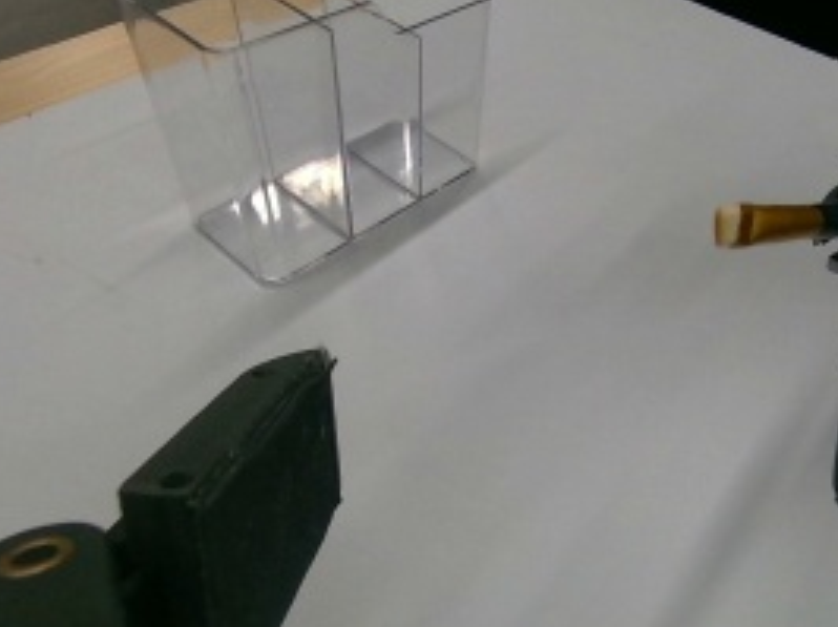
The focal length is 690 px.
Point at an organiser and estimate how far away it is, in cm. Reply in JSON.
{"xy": [313, 67], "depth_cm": 23.1}
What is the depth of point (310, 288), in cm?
28.1
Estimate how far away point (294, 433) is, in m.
0.081
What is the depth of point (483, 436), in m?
0.245
